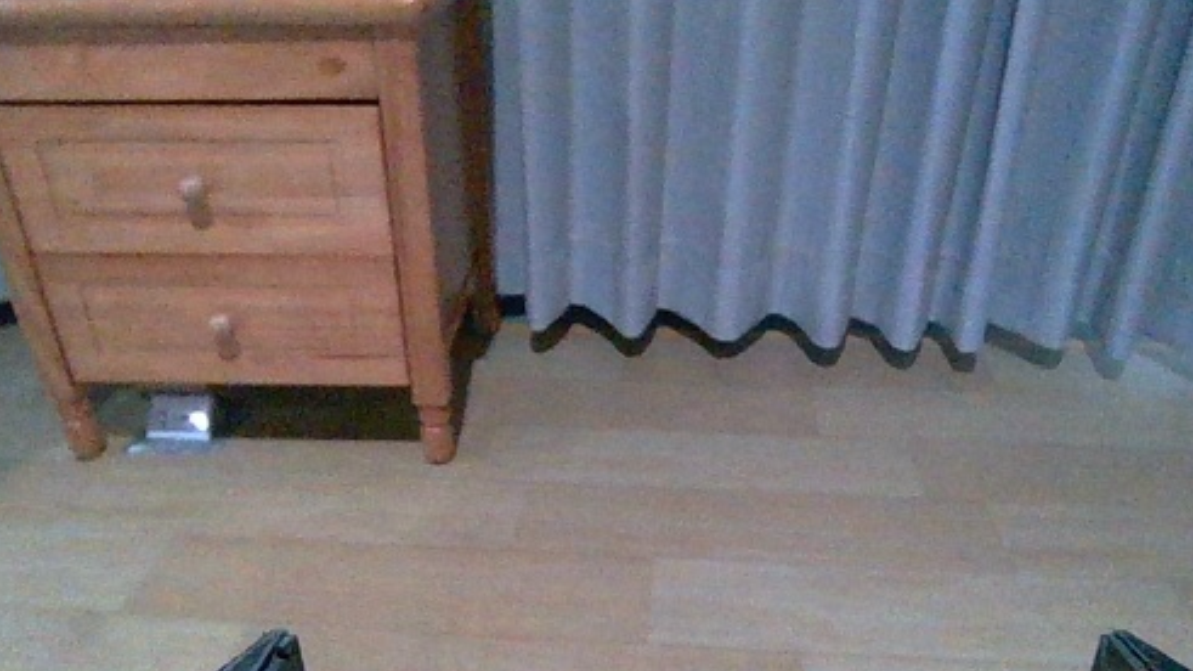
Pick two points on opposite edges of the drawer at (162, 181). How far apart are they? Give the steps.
Real span ≈ 37.2 cm
Endpoints: (10, 181), (385, 181)
Span in the image = 385 − 10 = 375 px
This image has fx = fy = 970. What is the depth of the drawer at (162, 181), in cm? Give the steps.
Depth = focal length × real span ÷ span in the image = 970 × 37.2 ÷ 375 = 96.2 cm
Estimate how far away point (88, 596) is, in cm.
91.9
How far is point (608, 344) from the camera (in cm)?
139.2
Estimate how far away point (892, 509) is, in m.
1.072
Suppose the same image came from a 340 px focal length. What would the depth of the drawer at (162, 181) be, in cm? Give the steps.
Depth = focal length × real span ÷ span in the image = 340 × 37.2 ÷ 375 = 33.7 cm
